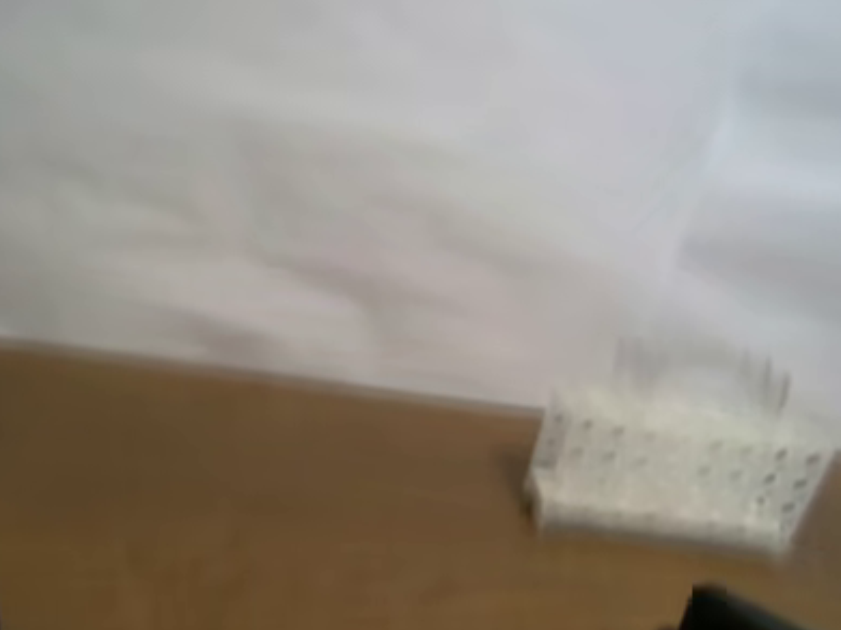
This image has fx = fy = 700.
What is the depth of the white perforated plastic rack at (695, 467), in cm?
47.1
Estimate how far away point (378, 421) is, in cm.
58.9
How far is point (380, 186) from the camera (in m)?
0.570
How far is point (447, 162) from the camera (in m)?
0.562
